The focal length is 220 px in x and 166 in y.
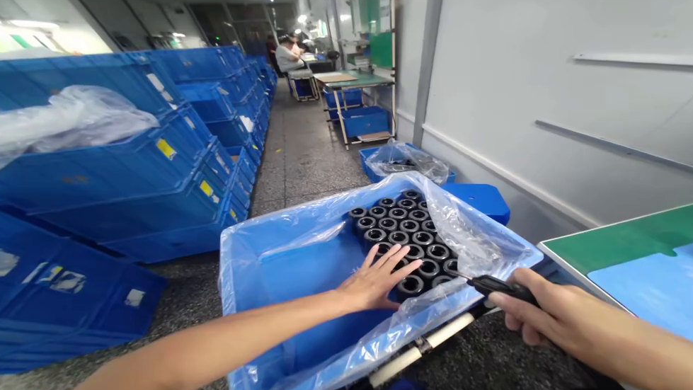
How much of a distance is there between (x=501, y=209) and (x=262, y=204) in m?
1.824

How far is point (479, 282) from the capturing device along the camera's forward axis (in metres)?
0.232

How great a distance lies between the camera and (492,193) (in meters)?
1.022

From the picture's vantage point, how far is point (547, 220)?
1053mm

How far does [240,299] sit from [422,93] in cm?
214.7

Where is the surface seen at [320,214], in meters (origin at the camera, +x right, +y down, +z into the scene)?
(-0.062, 0.064, 0.558)

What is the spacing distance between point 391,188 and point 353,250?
0.254 m

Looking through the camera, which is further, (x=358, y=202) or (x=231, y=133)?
(x=231, y=133)

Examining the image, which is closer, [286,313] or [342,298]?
[286,313]

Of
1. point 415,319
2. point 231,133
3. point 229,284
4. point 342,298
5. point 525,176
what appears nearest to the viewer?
point 415,319

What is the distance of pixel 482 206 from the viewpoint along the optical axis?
99.2cm

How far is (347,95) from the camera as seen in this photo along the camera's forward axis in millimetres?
3026

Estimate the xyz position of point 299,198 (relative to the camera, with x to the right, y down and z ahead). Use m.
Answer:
(-0.411, 0.042, 2.053)

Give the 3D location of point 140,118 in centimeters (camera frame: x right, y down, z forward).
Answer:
(-83.6, -41.3, 105.4)

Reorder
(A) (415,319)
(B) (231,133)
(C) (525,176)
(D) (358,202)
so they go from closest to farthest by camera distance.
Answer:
(A) (415,319) → (D) (358,202) → (C) (525,176) → (B) (231,133)

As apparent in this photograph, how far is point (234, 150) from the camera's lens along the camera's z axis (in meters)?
2.067

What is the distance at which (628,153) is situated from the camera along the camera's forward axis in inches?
27.30

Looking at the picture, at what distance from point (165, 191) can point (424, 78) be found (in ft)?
6.370

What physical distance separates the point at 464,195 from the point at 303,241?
871mm

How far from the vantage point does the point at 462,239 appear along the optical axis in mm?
456

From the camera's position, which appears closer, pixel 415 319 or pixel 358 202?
pixel 415 319

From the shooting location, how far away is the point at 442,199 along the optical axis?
536 mm

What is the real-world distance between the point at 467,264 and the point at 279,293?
1.381 ft
